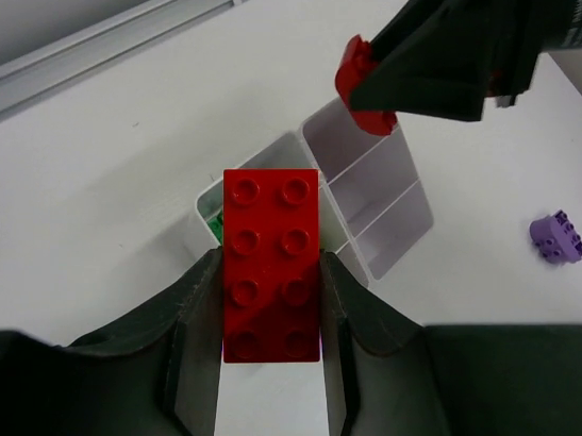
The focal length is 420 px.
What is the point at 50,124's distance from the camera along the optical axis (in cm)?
37.9

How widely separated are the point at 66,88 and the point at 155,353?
1.340ft

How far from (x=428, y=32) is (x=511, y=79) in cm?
5.2

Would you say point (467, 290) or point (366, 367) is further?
point (467, 290)

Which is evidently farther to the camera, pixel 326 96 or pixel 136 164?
pixel 326 96

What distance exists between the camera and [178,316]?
8.7cm

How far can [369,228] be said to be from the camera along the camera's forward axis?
0.45m

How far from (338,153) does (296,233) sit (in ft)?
1.06

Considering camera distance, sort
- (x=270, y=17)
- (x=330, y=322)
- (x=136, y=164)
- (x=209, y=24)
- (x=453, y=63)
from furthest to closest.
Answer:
(x=270, y=17) → (x=209, y=24) → (x=136, y=164) → (x=453, y=63) → (x=330, y=322)

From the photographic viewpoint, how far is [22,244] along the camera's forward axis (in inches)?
13.80

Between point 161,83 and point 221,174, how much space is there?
0.372 ft

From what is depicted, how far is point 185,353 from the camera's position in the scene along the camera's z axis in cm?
8.4

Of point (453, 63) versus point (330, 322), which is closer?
point (330, 322)

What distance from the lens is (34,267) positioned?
1.147 ft

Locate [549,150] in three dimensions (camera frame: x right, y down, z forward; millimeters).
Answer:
(366, -96, 582)

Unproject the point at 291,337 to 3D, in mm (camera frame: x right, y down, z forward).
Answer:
(0, 37, 131)

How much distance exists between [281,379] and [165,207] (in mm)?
195

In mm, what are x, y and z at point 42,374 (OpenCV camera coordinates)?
(-25, 16, 42)

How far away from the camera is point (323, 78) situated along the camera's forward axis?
48.7cm

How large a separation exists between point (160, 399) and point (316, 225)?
0.08 metres

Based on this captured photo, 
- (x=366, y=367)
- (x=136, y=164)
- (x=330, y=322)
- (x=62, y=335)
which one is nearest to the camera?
(x=366, y=367)

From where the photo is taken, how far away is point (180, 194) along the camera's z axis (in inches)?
15.86

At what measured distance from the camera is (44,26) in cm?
39.1
